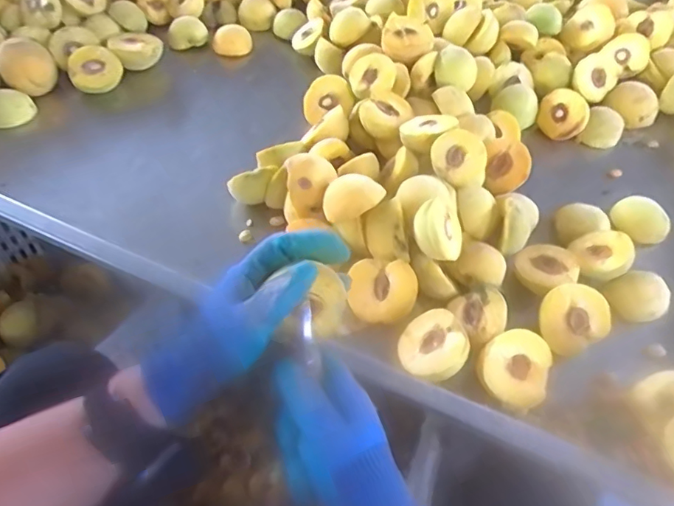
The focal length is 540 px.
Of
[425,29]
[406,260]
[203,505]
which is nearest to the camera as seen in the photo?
[406,260]

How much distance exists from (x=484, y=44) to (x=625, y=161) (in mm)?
269

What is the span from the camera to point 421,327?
54.0 cm

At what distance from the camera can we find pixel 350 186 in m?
0.57

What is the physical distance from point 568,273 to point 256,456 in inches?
16.53

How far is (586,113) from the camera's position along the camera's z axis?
748 millimetres

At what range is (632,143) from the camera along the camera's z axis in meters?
0.79

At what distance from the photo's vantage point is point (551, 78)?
0.80 metres

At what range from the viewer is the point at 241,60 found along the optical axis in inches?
36.19

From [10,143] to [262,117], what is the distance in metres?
0.35

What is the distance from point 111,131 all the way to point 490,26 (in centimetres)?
58.0

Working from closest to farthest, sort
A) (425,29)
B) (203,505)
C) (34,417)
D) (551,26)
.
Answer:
(34,417)
(203,505)
(425,29)
(551,26)

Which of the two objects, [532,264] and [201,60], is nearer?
[532,264]

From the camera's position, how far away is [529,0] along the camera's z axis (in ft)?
3.21

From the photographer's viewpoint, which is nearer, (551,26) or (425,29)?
(425,29)

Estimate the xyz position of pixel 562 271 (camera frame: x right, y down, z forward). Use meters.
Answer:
(0.246, 0.021, 0.588)

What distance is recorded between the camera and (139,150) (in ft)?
2.42

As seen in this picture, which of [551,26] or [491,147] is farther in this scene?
[551,26]

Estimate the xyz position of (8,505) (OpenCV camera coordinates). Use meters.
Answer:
(-0.240, 0.184, 0.392)

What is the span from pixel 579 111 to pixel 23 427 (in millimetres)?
746

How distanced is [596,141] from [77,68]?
2.516 ft

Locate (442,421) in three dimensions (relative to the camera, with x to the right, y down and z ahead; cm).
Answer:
(12.8, 20.4, 64.9)

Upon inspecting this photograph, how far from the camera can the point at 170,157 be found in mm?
730
